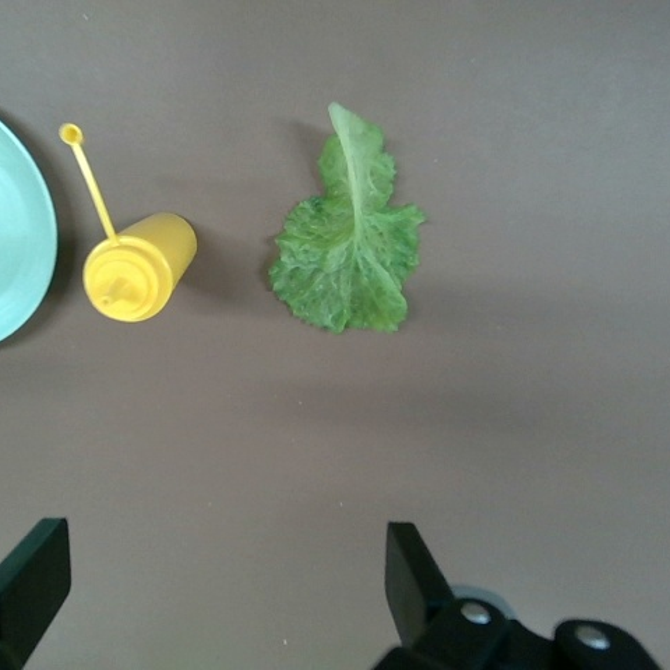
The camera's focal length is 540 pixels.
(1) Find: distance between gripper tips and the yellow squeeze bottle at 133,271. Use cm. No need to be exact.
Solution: 16
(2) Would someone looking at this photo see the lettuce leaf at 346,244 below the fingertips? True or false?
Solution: False
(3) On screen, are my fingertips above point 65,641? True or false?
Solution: True
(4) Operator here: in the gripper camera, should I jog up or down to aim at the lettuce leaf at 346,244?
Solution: up
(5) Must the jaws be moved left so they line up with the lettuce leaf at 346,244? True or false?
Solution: False
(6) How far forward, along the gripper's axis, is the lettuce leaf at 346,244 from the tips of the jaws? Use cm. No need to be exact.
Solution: 25
